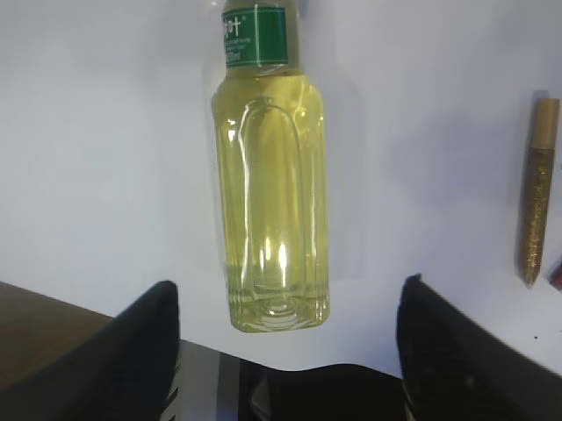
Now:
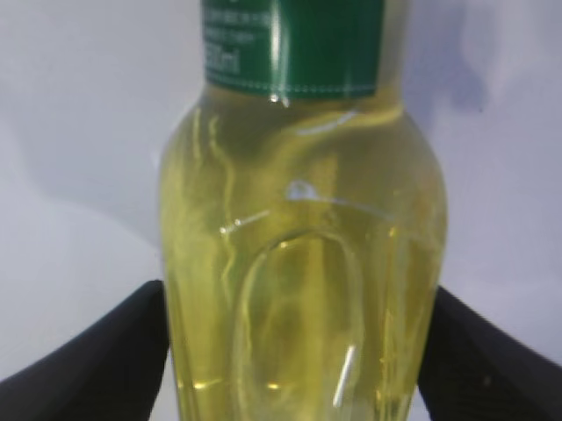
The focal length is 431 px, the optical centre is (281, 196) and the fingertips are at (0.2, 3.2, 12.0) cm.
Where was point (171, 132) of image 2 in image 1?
[213, 92]
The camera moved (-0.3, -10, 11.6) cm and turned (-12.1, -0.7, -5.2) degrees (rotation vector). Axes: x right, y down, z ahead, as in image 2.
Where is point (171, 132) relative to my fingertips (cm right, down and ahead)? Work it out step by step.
In image 1: (213, 92)
Lens distortion: small
Without the rotation = (213, 92) rotated by (12.1, 0.7, 5.2) degrees = (228, -17)
Disparity in y = -17 - 132 = -149 px
Pixels from centre = -17 - 196 = -213 px
Depth = (focal length * move down - pixels from centre * move ahead) / disparity = (431 * (-10) - (-213) * 11.6) / (-149) = (-4310 - (-2470.8)) / (-149) = -1839.2 / (-149) = 12.3 cm
Right of the camera = (x - centre x) * depth / focal length = (171 - 281) * 12.3 / 431 = -3.1 cm
Down from the camera = (y - centre y) * depth / focal length = (132 - 196) * 12.3 / 431 = -1.8 cm
From the fingertips = (right, down, depth) - fingertips = (-3.1, -1.8, 12.3) - (0.2, 3.2, 12.0) = (-3.3, -5.0, 0.3) cm
Would closing now pinch that exact spot? no
